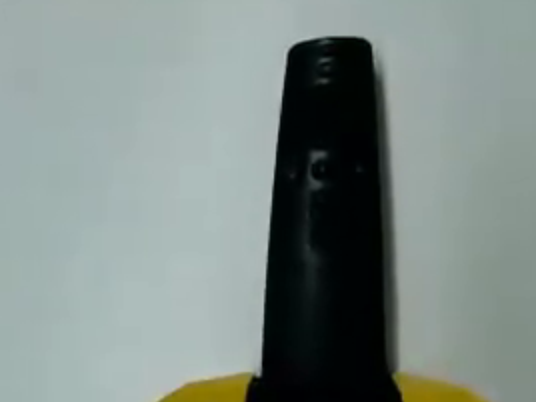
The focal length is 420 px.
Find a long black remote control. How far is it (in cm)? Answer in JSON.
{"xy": [323, 377], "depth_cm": 10.5}
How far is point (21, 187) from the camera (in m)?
0.17
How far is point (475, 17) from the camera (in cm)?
20.8
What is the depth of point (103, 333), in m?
0.14
